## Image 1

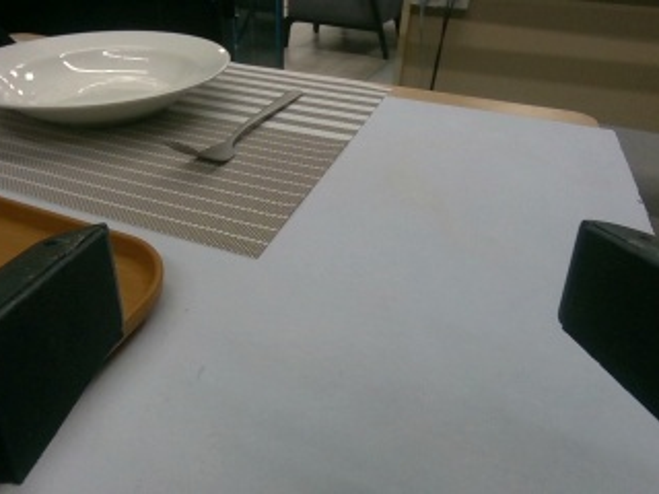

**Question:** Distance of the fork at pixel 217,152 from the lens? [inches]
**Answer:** around 12.2 inches

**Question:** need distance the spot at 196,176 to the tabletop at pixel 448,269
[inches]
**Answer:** around 6.5 inches

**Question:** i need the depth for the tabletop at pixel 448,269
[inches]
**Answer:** around 8.7 inches

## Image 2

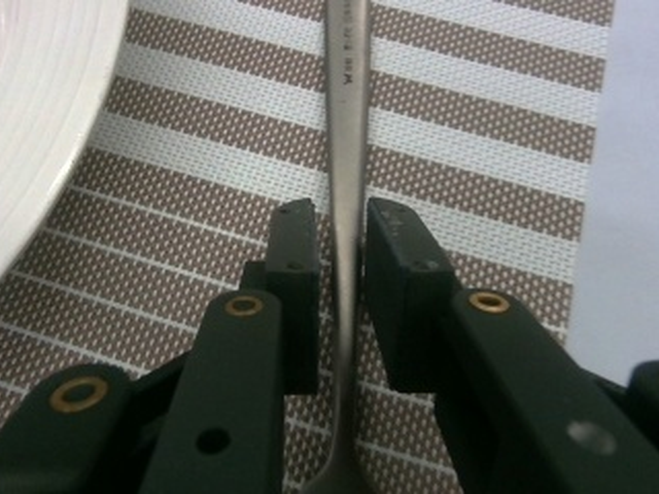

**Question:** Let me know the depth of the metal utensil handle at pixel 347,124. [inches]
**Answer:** around 4.7 inches

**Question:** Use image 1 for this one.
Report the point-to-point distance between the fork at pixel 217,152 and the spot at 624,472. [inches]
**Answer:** around 10.8 inches

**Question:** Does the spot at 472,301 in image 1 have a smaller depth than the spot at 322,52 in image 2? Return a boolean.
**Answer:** false

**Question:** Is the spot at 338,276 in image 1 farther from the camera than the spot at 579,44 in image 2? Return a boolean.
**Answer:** true

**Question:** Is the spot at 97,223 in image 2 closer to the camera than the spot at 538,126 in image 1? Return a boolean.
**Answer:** true

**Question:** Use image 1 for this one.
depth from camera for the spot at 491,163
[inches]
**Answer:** around 12.5 inches

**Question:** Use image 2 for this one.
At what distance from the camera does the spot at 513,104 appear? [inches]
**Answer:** around 5.0 inches

